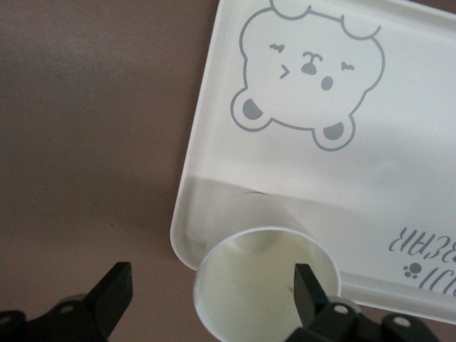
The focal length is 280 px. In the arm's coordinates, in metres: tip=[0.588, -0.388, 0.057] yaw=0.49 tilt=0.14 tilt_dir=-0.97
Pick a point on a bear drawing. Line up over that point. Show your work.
Bear drawing: at (308, 75)
Where the gripper would land: (212, 278)
Error right in the picture ≈ 0.069 m
Error up in the picture ≈ 0.119 m
Picture right, in the arm's axes = (cos(yaw), sin(yaw)) = (cos(0.49), sin(0.49)) = (0.882, 0.471)
Picture up, in the arm's axes = (-sin(yaw), cos(yaw)) = (-0.471, 0.882)
Move = error right × picture right + error up × picture up = 0.069 × (0.882, 0.471) + 0.119 × (-0.471, 0.882) = (0.005, 0.137) m
Target = tip + move = (0.588, -0.388) + (0.005, 0.137) = (0.593, -0.251) m
Length of the move = √(0.005² + 0.137²) = 0.137 m
Lined up to begin with (within 0.02 m)? 0.137 ≥ 0.02, so no
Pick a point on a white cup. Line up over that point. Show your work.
White cup: at (267, 286)
Where the gripper would land: (212, 278)
Error right in the picture ≈ 0.035 m
Error up in the picture ≈ -0.019 m
Picture right, in the arm's axes = (cos(yaw), sin(yaw)) = (cos(0.49), sin(0.49)) = (0.882, 0.471)
Picture up, in the arm's axes = (-sin(yaw), cos(yaw)) = (-0.471, 0.882)
Move = error right × picture right + error up × picture up = 0.035 × (0.882, 0.471) + (-0.019) × (-0.471, 0.882) = (0.040, 0.000) m
Target = tip + move = (0.588, -0.388) + (0.040, 0.000) = (0.628, -0.388) m
Length of the move = √(0.040² + 0.000²) = 0.040 m
Lined up to begin with (within 0.02 m)? 0.040 ≥ 0.02, so no
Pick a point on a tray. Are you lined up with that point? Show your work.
Tray: at (400, 164)
Where the gripper would land: (212, 278)
Error right in the picture ≈ 0.144 m
Error up in the picture ≈ 0.053 m
Picture right, in the arm's axes = (cos(yaw), sin(yaw)) = (cos(0.49), sin(0.49)) = (0.882, 0.471)
Picture up, in the arm's axes = (-sin(yaw), cos(yaw)) = (-0.471, 0.882)
Move = error right × picture right + error up × picture up = 0.144 × (0.882, 0.471) + 0.053 × (-0.471, 0.882) = (0.102, 0.115) m
Target = tip + move = (0.588, -0.388) + (0.102, 0.115) = (0.690, -0.273) m
Length of the move = √(0.102² + 0.115²) = 0.154 m
Lined up (within 0.02 m)? 0.154 ≥ 0.02, so no
